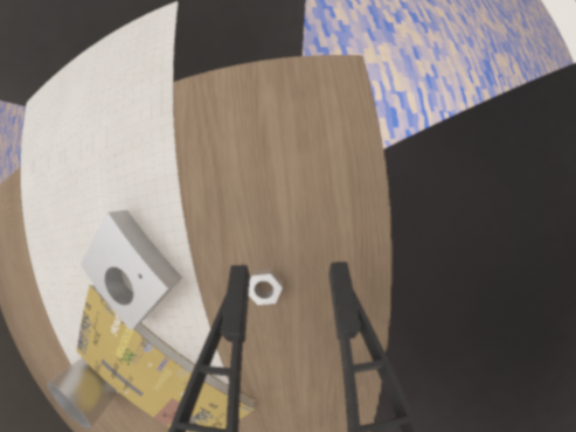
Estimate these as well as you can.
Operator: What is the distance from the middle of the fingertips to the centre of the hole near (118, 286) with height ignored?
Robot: 162 millimetres
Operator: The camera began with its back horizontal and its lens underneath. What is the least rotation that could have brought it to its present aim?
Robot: 5 deg
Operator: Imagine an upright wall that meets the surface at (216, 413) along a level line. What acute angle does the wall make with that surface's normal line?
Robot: 0 deg
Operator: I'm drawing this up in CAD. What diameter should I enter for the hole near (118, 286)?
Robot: 39 millimetres
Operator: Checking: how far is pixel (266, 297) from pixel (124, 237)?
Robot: 131 millimetres
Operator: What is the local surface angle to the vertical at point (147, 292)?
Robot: 90 deg
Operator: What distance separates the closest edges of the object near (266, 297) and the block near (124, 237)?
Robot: 62 millimetres
